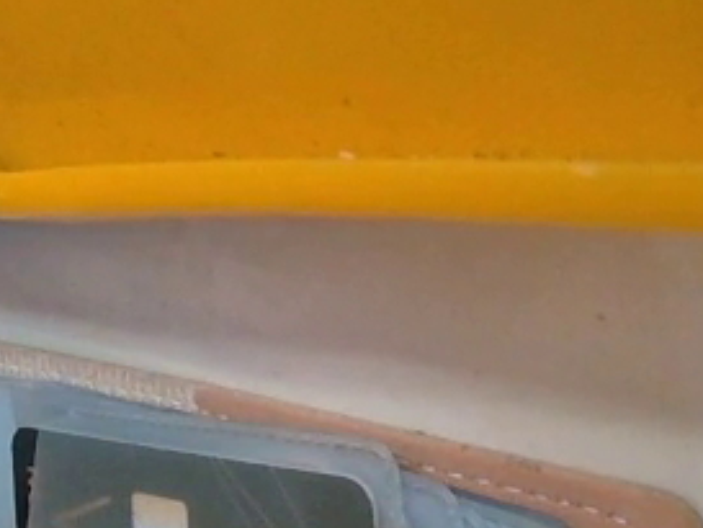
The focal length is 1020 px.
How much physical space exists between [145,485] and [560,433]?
5.1cm

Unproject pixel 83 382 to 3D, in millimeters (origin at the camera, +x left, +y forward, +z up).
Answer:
(34, 128, -15)

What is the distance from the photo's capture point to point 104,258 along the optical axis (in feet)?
0.411

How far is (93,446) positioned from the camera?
122 mm

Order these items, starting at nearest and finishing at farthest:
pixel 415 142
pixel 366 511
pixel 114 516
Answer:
pixel 415 142
pixel 366 511
pixel 114 516

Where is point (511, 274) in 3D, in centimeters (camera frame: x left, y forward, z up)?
(-1.4, 9.0, -0.1)

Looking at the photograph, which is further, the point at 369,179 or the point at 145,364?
the point at 145,364

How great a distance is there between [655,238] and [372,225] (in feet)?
0.095

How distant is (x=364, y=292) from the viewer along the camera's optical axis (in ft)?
0.328

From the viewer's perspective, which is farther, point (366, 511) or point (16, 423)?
point (16, 423)

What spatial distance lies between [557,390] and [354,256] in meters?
0.025

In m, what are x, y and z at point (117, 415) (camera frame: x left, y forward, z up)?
(0.028, 0.120, -0.018)

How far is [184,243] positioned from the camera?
0.116m

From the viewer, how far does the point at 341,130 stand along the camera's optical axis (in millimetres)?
58

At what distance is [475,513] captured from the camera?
0.091 meters

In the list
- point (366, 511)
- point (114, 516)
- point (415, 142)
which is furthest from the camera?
point (114, 516)

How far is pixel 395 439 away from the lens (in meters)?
0.098

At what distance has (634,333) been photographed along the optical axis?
8.3 centimetres

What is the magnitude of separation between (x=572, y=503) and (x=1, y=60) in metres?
0.057

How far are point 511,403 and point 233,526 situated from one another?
3.5 cm

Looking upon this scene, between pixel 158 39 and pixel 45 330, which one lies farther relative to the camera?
pixel 45 330

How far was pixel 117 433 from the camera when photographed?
11.9 cm

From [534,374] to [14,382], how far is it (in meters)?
0.076
